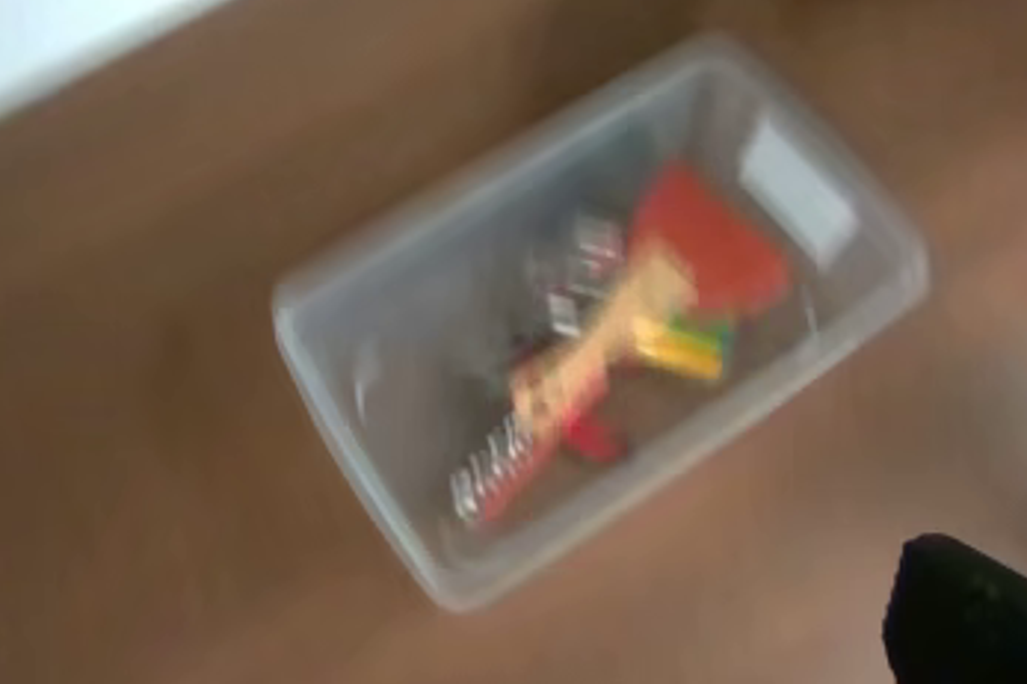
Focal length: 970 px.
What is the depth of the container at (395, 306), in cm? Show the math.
True span ≈ 21.2 cm
Edge pixels: (500, 151), (699, 460)
Apparent span = √((699 − 500)² + (460 − 151)²) = 368 px
Depth = focal length × true span ÷ apparent span = 970 × 21.2 ÷ 368 = 55.9 cm
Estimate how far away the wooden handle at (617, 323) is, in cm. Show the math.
True span ≈ 13.2 cm
Edge pixels: (517, 423), (679, 262)
Apparent span = √((679 − 517)² + (423 − 262)²) = 228 px
Depth = focal length × true span ÷ apparent span = 970 × 13.2 ÷ 228 = 56.2 cm
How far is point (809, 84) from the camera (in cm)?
67.2
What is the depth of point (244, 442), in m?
0.592
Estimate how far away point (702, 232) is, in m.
0.568
